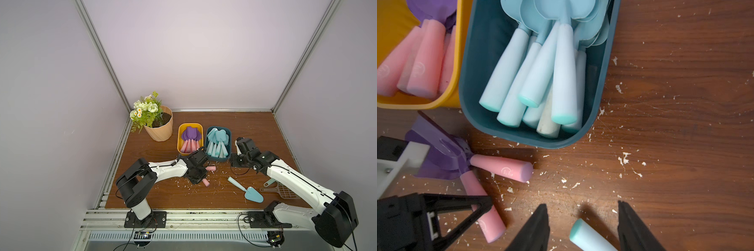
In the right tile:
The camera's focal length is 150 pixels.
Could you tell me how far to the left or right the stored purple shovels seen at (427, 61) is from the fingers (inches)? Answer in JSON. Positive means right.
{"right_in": -8.7}
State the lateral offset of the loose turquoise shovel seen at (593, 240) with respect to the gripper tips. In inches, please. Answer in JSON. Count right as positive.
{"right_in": 0.8}
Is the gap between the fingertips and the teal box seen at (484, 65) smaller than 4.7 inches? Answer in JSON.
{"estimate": false}
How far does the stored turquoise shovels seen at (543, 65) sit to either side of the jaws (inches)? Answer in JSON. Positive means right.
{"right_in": -1.7}
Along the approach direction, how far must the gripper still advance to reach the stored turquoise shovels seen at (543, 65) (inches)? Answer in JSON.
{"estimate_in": 5.1}
